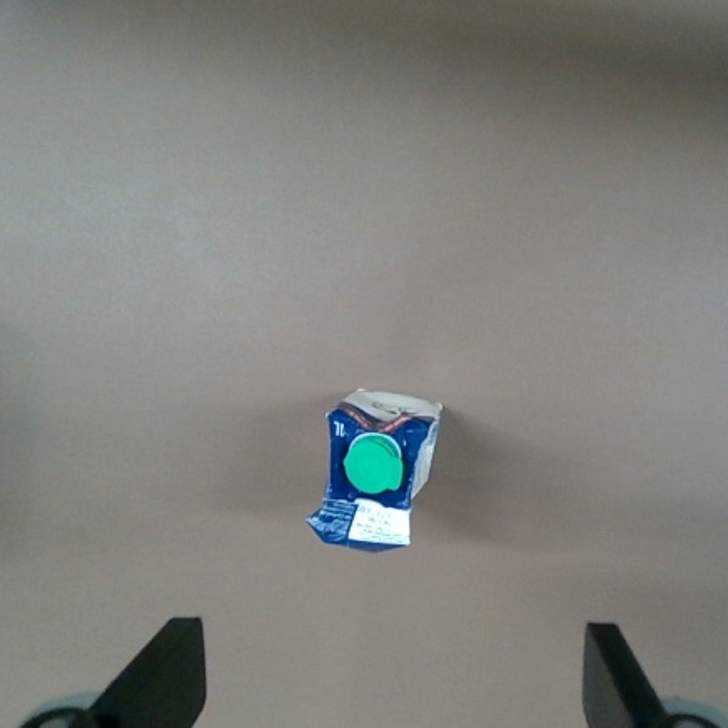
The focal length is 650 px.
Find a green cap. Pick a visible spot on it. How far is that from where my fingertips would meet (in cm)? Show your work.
Where the fingertips would meet: at (400, 638), depth: about 16.4 cm
Green cap: at (374, 458), depth: about 36.3 cm
Ahead = object depth - fingertip depth = 36.3 - 16.4 = 19.9 cm
Right of the fingertips: about -2.8 cm
Down from the fingertips: about -2.9 cm
Total distance = sqrt(ahead^2 + right^2 + down^2) = sqrt(19.9^2 + (-2.8)^2 + (-2.9)^2) = 20.3 cm
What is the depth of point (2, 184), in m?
0.55
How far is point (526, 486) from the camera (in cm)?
56.4
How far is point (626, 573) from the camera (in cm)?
56.9
